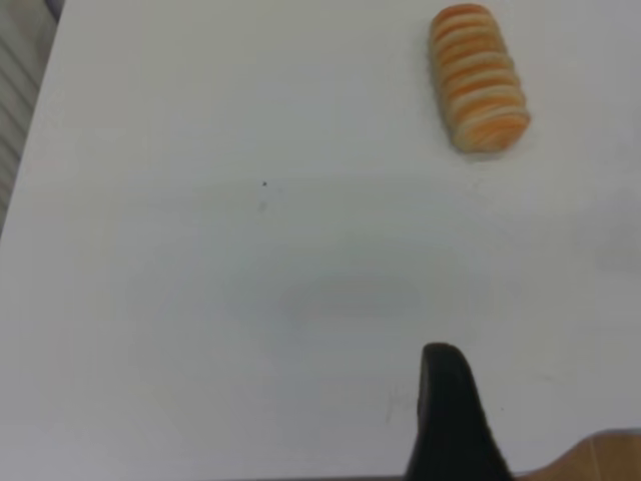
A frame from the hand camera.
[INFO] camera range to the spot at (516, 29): 56.1cm
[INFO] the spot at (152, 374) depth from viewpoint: 43.4cm
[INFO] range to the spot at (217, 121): 53.2cm
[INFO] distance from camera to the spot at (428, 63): 55.0cm
